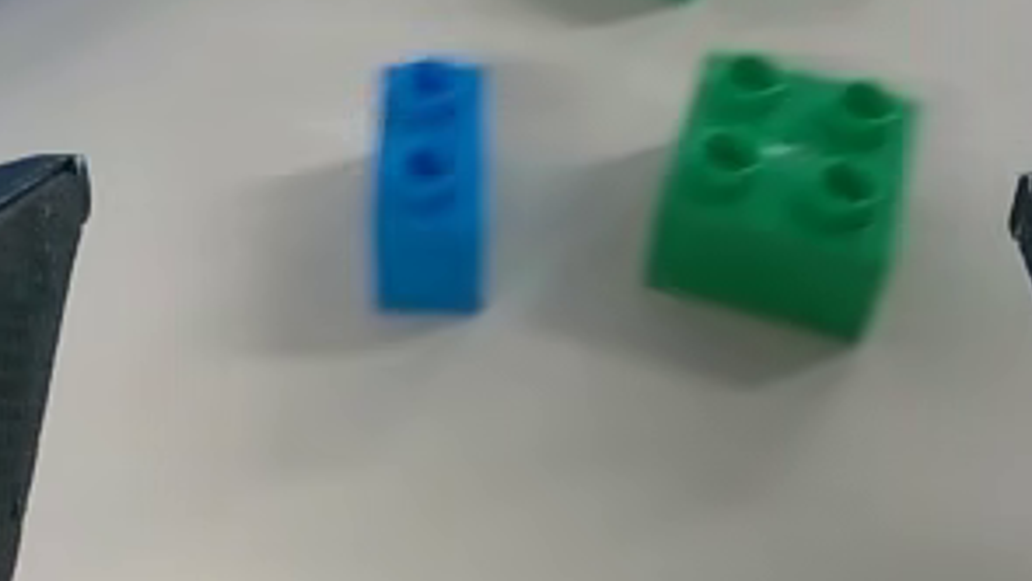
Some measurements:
A crop window is centered on the green brick at 785,180. To re-center it on the blue block at 435,99, which way should it slide, right or left?
A. left
B. right
A
Tapping the green brick at 785,180 on its left side as the camera sees it: will that move the green brick at 785,180 away from the blue block at 435,99?
A. no
B. yes
B
